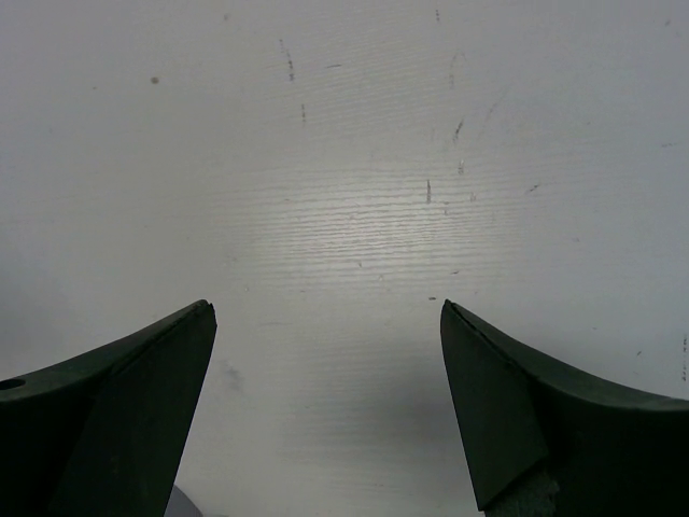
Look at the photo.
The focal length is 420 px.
> distance from camera to the surface at (x=554, y=338) (mm)? Number only.
252
> Tell me the distance from the viewpoint to the surface at (x=369, y=125). Give it in mm. Number only.
285
> What distance separates the surface at (x=1, y=301) from the surface at (x=637, y=379) (mm)? Number only.
470
> closer to camera: the surface at (x=1, y=301) or the surface at (x=562, y=194)?
surface at (x=562, y=194)
> What depth does the camera see the surface at (x=468, y=337) at (mm)? Number only.
120
> From where this photo was taken, how far away is the surface at (x=219, y=335) (mm)? Number only.
302
